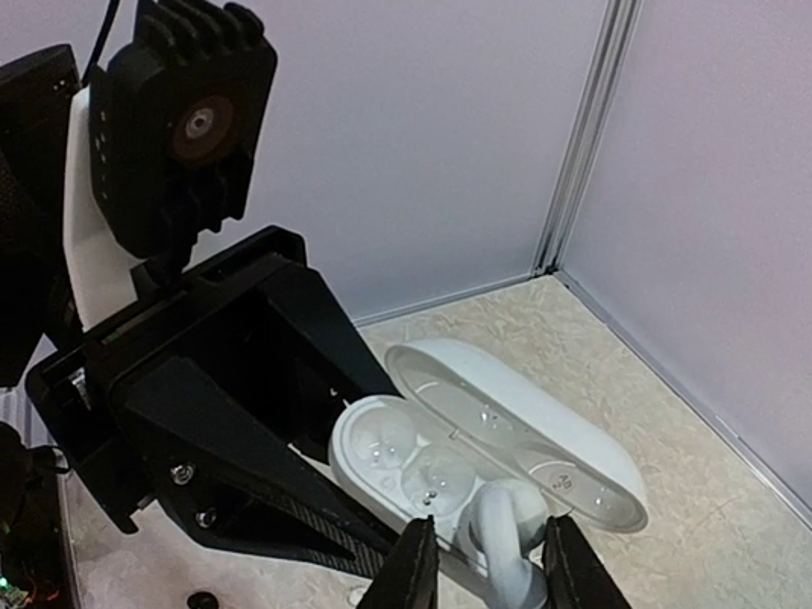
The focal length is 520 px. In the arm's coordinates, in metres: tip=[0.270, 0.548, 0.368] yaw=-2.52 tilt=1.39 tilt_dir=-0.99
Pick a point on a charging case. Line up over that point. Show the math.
Charging case: at (472, 425)
Going straight down, the gripper lands at: (489, 540)
Error right in the picture ~ -0.004 m
Error up in the picture ~ 0.024 m
Picture right, in the arm's axes = (cos(yaw), sin(yaw)) = (cos(-2.52), sin(-2.52)) = (-0.813, -0.582)
Picture up, in the arm's axes = (-sin(yaw), cos(yaw)) = (0.582, -0.813)
Move = error right * picture right + error up * picture up = -0.004 * (-0.813, -0.582) + 0.024 * (0.582, -0.813) = (0.017, -0.017) m
Target = tip + move = (0.270, 0.548) + (0.017, -0.017) = (0.287, 0.531) m
Distance to move = sqrt(0.017**2 + (-0.017)**2) = 0.024 m
Lined up before the move (within 0.02 m)? 0.024 >= 0.02, so no
